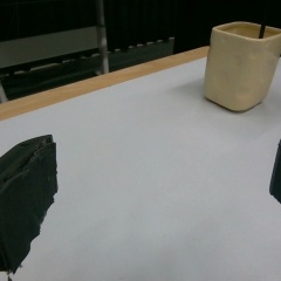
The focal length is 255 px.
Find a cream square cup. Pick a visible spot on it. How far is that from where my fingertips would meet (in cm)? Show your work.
Where the fingertips would meet: at (162, 157), depth ≈ 11.4 cm
Cream square cup: at (243, 65), depth ≈ 34.2 cm
Ahead = object depth - fingertip depth = 34.2 - 11.4 = 22.8 cm
Right of the fingertips ≈ 12.8 cm
Down from the fingertips ≈ -11.0 cm
Distance = √(ahead² + right² + down²) = √(22.8² + 12.8² + (-11.0)²) = 28.4 cm
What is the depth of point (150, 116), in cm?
38.3
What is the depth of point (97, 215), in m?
0.240
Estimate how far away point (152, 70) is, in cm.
57.8
